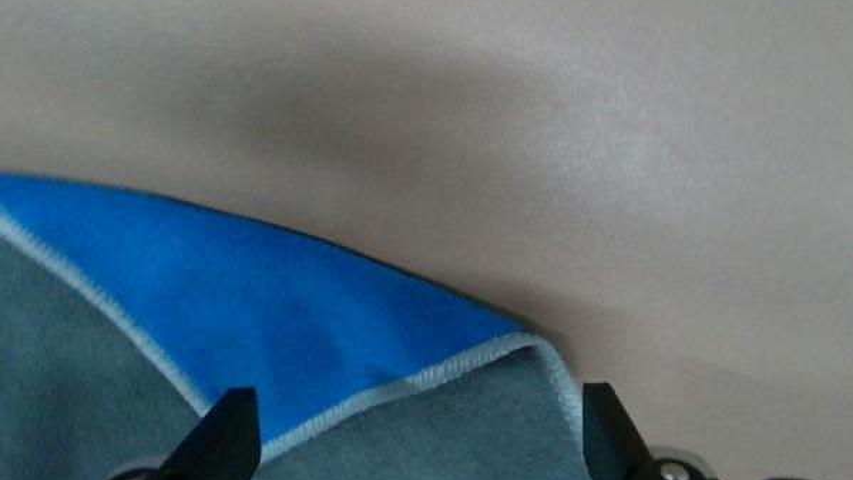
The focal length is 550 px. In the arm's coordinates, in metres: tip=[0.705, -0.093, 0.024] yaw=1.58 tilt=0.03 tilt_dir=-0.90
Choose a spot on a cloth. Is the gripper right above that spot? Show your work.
Cloth: at (147, 304)
Where the gripper would land: (423, 383)
Offset right in the image ≈ -0.095 m
Offset up in the image ≈ 0.020 m
Image right, in the arm's axes = (cos(yaw), sin(yaw)) = (cos(1.58), sin(1.58)) = (-0.009, 1.000)
Image up, in the arm's axes = (-sin(yaw), cos(yaw)) = (-1.000, -0.009)
Move = offset right × image right + offset up × image up = -0.095 × (-0.009, 1.000) + 0.020 × (-1.000, -0.009) = (-0.019, -0.095) m
Goal = tip + move = (0.705, -0.093) + (-0.019, -0.095) = (0.686, -0.188) m
Distance to move = √((-0.019)² + (-0.095)²) = 0.097 m
Lined up (within 0.02 m)? 0.097 ≥ 0.02, so no
